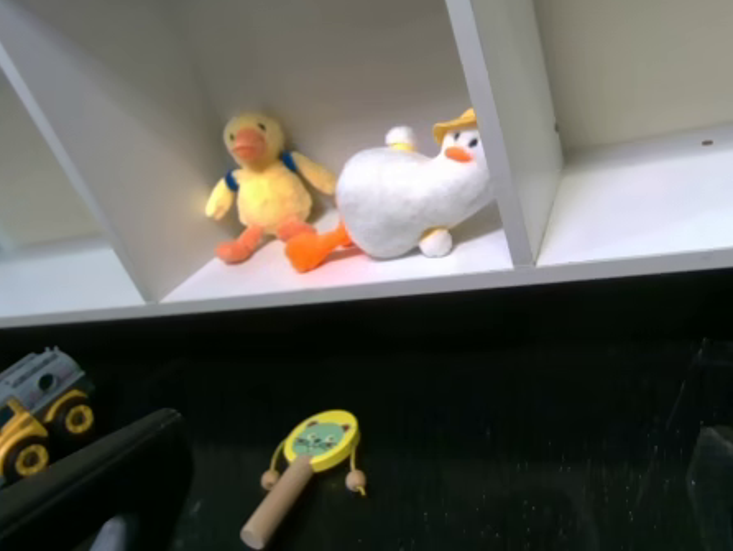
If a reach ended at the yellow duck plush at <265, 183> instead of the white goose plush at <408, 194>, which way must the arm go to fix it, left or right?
right
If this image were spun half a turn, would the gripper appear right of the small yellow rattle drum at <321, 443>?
no
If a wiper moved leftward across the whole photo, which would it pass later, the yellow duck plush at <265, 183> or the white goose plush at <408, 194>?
the yellow duck plush
